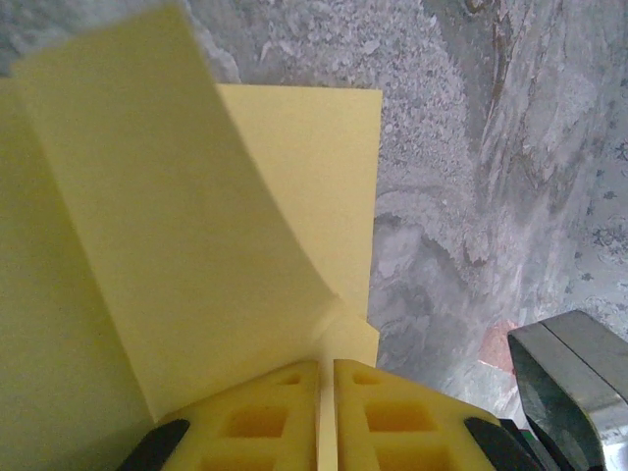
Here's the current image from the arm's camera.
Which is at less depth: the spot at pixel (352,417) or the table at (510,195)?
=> the spot at pixel (352,417)
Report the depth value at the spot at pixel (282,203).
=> 2.9 inches
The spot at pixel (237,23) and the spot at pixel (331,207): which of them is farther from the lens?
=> the spot at pixel (331,207)
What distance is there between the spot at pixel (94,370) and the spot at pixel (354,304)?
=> 2.6 inches
